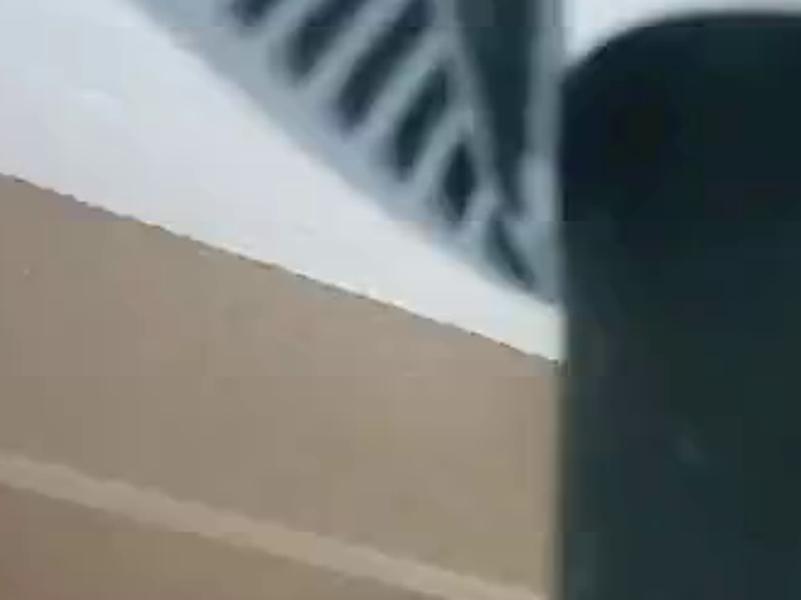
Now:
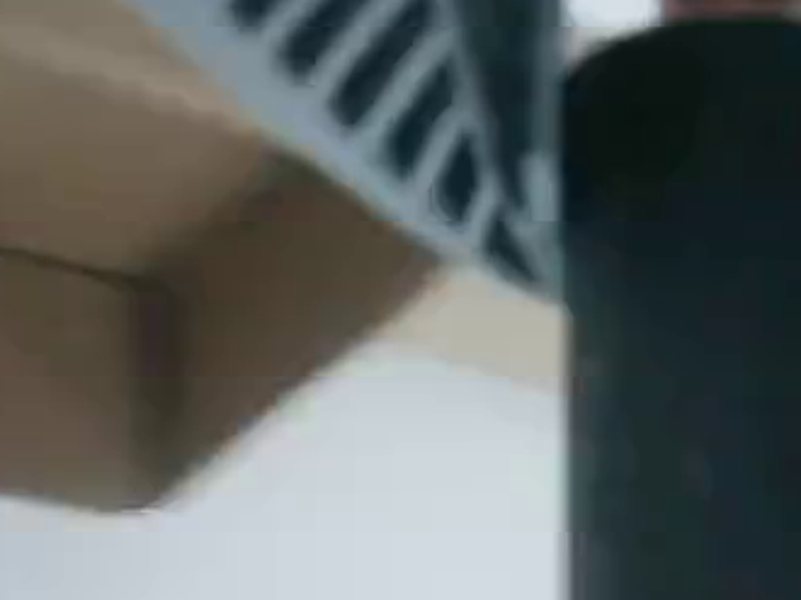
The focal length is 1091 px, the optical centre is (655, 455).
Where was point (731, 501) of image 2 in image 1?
moved
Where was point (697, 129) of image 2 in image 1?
moved
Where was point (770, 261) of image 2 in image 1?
moved
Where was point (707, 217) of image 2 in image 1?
moved
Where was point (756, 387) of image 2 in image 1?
moved
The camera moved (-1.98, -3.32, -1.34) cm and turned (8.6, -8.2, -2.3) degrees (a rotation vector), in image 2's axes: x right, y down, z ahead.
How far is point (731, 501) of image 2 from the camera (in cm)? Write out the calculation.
Match in image 1: it moved, so can't triangulate
Depth by eye ≈ 9.6 cm
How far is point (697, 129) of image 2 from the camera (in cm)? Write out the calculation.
Match in image 1: it moved, so can't triangulate
Depth by eye ≈ 9.9 cm
